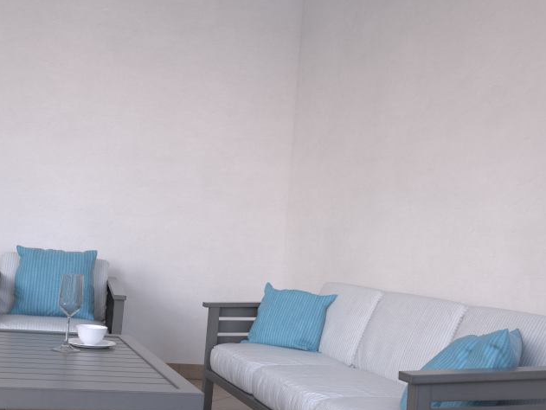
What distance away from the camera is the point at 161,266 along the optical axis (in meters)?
5.13

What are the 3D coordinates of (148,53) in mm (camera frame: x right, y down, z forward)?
(-847, -1033, 5138)

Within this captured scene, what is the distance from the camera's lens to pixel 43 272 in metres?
4.42

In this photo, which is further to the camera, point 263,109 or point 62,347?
point 263,109

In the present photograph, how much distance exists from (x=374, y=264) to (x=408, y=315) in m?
0.83

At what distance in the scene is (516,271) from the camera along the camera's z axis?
3.14 metres

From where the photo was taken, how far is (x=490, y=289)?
129 inches

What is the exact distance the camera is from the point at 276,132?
17.9ft

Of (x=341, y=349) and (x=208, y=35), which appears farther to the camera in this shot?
(x=208, y=35)

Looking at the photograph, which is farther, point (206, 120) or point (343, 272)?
point (206, 120)

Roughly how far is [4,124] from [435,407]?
139 inches

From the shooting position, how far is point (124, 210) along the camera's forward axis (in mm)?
5052

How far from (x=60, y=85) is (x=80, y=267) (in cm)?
126

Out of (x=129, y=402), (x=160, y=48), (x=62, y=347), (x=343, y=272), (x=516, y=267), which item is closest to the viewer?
(x=129, y=402)

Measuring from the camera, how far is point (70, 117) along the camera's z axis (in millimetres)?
4943

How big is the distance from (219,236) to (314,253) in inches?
28.2

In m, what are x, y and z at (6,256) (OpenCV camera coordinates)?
(-1.63, 0.32, 4.60)

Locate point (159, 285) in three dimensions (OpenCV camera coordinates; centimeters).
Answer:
(-76, 54, 513)

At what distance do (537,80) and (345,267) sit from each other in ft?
5.80

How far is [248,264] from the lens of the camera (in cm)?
535

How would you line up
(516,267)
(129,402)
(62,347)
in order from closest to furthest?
(129,402) → (62,347) → (516,267)

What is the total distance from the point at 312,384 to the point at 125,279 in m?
2.31

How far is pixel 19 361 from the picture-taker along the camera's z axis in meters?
2.50
